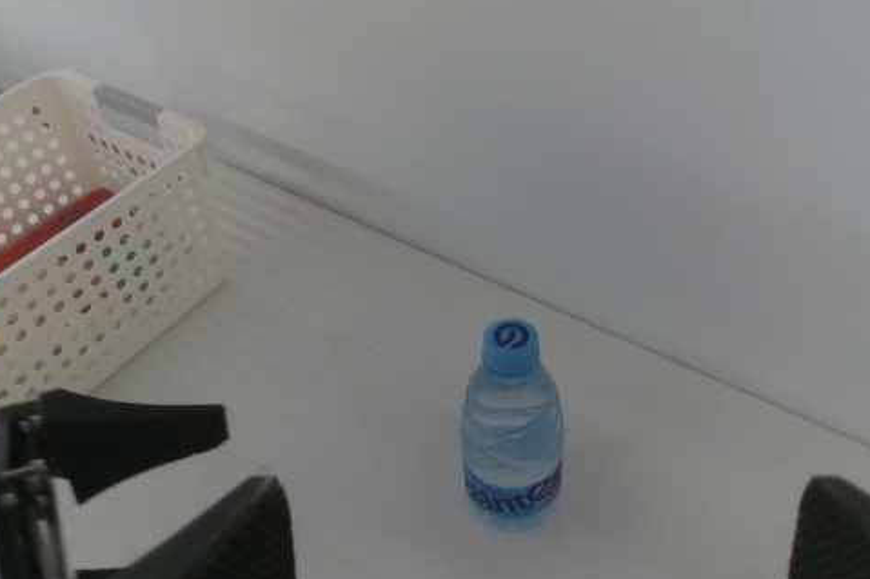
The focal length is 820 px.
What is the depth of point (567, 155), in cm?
57.5
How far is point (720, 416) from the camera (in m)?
0.62
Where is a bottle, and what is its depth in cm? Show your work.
Pixel: (513, 429)
Opposite edges: (462, 419), (562, 419)
Span in the image = 562 - 462 = 100 px
Real span ≈ 5.8 cm
Distance from the camera = focal length × real span / span in the image = 820 × 5.8 / 100 = 47.6 cm
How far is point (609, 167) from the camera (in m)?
0.56
